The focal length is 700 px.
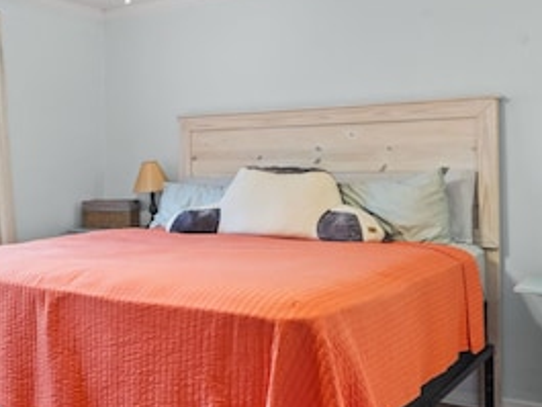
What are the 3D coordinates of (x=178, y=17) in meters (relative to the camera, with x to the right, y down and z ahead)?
(-0.61, -1.22, 4.48)

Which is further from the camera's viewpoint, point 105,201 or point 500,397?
point 105,201

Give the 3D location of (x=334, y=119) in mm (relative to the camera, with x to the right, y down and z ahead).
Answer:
(334, -465, 3917)

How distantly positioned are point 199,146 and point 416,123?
1370 mm

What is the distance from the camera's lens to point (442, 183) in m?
3.49

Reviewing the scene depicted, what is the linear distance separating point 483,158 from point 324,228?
2.87 feet

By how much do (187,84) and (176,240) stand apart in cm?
148

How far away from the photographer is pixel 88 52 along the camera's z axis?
468 cm

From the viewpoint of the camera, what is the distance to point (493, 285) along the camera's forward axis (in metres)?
3.52

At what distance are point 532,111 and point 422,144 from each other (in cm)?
52

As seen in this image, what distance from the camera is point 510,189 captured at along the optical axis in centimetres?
355

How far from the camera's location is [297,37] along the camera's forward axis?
4075mm

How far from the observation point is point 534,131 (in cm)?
349

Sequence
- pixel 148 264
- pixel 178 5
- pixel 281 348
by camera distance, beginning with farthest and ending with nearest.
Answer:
pixel 178 5 → pixel 148 264 → pixel 281 348

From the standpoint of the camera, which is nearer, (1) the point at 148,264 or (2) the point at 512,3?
(1) the point at 148,264

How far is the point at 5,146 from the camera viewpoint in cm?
390

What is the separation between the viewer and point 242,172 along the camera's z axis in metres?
3.74

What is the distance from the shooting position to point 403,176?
12.0 ft

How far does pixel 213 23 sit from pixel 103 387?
281 cm

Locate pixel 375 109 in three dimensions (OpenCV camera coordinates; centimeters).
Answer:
(54, -50, 380)

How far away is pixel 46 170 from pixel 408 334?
2810 mm

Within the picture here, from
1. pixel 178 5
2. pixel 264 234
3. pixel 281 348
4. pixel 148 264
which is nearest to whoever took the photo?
pixel 281 348

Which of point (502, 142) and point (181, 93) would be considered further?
point (181, 93)
